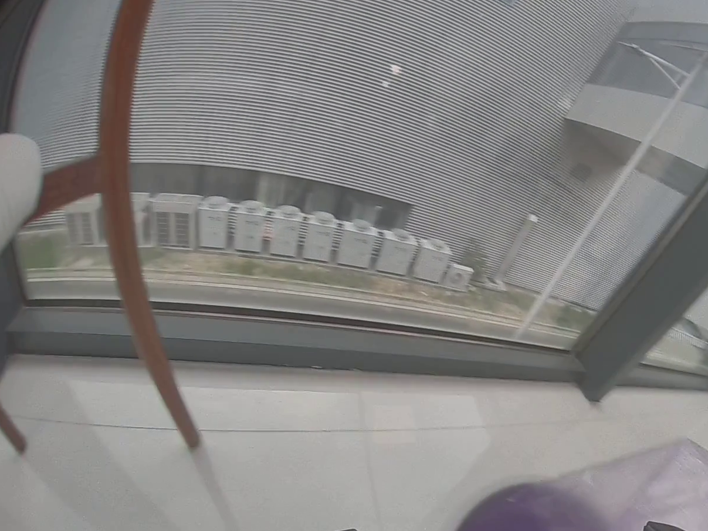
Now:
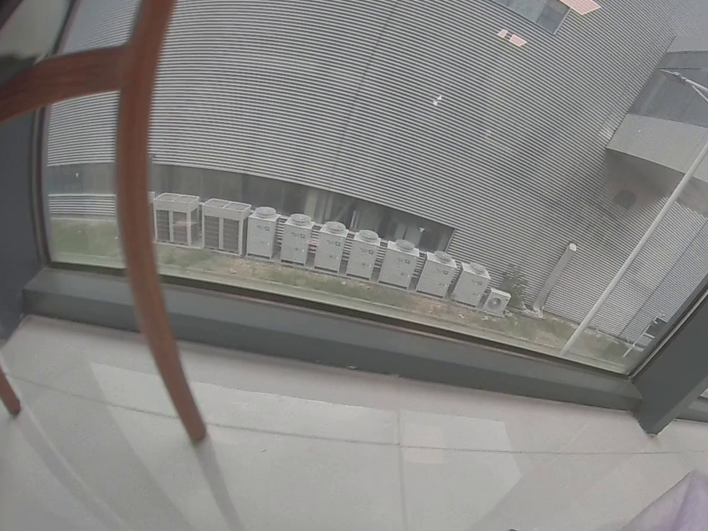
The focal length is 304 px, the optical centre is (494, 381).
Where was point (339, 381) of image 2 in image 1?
[308, 380]
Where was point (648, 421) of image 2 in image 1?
[592, 391]
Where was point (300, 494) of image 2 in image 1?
[286, 481]
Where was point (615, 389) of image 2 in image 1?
[559, 365]
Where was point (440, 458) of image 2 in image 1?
[400, 439]
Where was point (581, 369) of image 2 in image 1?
[526, 348]
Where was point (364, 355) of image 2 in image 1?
[327, 356]
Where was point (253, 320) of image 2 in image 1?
[226, 335]
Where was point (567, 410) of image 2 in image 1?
[514, 387]
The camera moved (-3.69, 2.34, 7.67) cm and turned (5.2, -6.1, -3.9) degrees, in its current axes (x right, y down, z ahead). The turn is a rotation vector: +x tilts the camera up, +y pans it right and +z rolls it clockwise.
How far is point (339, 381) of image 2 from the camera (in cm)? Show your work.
In image 1: (308, 380)
Lens distortion: too large to triangulate
Depth by eye: about 43.1 cm
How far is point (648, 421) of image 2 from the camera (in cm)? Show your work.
In image 1: (592, 391)
Lens distortion: too large to triangulate
Depth by eye: about 73.5 cm
